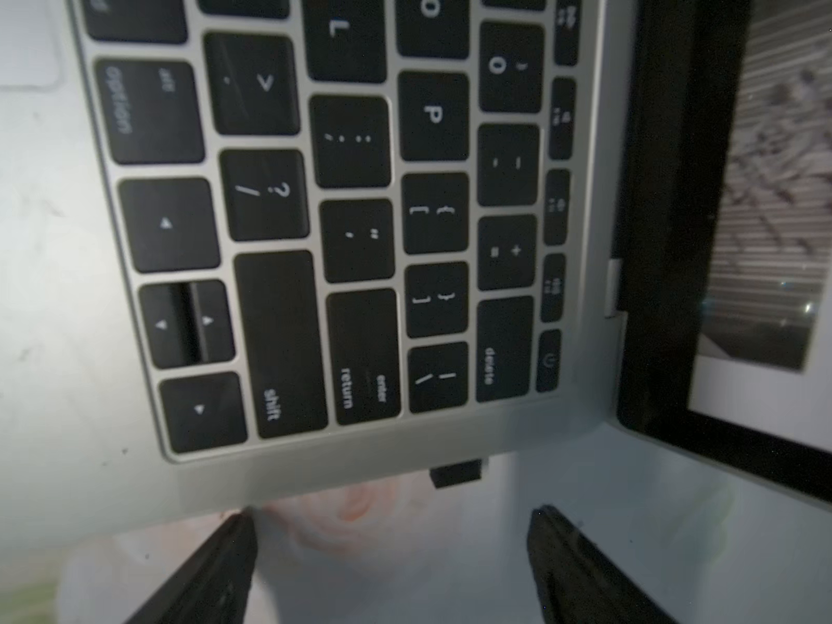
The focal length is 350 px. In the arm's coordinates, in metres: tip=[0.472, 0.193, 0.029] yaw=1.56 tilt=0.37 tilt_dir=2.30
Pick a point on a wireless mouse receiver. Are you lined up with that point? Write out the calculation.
Wireless mouse receiver: at (456, 472)
Spot straight below the gripper: (374, 493)
Offset right in the image ≈ 0.026 m
Offset up in the image ≈ 0.004 m
Image right, in the arm's axes = (cos(yaw), sin(yaw)) = (cos(1.56), sin(1.56)) = (0.011, 1.000)
Image up, in the arm's axes = (-sin(yaw), cos(yaw)) = (-1.000, 0.011)
Move = offset right * image right + offset up * image up = 0.026 * (0.011, 1.000) + 0.004 * (-1.000, 0.011) = (-0.004, 0.026) m
Goal = tip + move = (0.472, 0.193) + (-0.004, 0.026) = (0.468, 0.219) m
Length of the move = sqrt((-0.004)^2 + 0.026^2) = 0.026 m
Lined up (within 0.02 m)? 0.026 >= 0.02, so no
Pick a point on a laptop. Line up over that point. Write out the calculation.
Laptop: at (40, 271)
Spot straight below the gripper: (374, 493)
Offset right in the image ≈ -0.069 m
Offset up in the image ≈ 0.063 m
Image right, in the arm's axes = (cos(yaw), sin(yaw)) = (cos(1.56), sin(1.56)) = (0.011, 1.000)
Image up, in the arm's axes = (-sin(yaw), cos(yaw)) = (-1.000, 0.011)
Move = offset right * image right + offset up * image up = -0.069 * (0.011, 1.000) + 0.063 * (-1.000, 0.011) = (-0.064, -0.068) m
Goal = tip + move = (0.472, 0.193) + (-0.064, -0.068) = (0.408, 0.125) m
Length of the move = sqrt((-0.064)^2 + (-0.068)^2) = 0.093 m
Lined up already (within 0.02 m)? 0.093 >= 0.02, so no
